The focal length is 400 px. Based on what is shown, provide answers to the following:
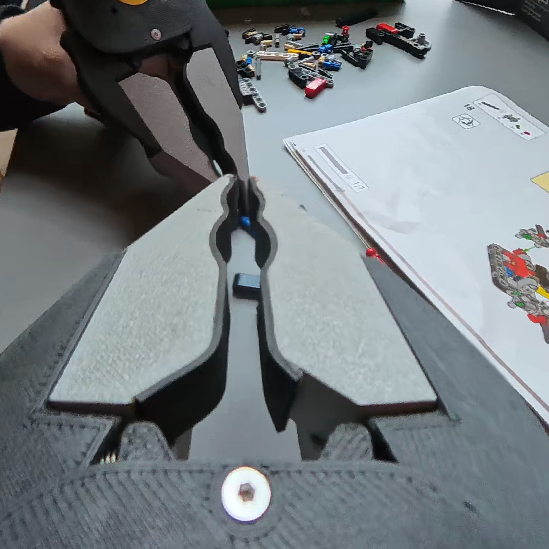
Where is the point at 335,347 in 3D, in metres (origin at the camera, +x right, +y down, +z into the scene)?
(0.011, 0.012, 0.077)

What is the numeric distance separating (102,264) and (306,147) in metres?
0.223

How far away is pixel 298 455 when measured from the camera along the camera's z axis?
0.591ft

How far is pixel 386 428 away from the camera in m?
0.067

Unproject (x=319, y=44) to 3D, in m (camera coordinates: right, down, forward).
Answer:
(0.045, -0.233, 0.379)

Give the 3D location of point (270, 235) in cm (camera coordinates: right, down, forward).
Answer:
(-0.1, -1.1, 10.2)

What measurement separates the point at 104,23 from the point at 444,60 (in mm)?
323

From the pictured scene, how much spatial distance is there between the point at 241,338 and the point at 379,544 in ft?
0.515

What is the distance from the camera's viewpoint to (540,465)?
0.211 ft

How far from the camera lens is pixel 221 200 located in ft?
0.375

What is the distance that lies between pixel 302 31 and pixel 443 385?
410 mm

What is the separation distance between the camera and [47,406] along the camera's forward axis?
65mm

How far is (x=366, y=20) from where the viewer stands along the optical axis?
41.5 cm

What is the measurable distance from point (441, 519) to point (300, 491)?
0.054 ft

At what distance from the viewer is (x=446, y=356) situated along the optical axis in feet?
0.255

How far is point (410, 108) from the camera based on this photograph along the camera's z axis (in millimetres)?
323

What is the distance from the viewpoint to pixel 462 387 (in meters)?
0.073
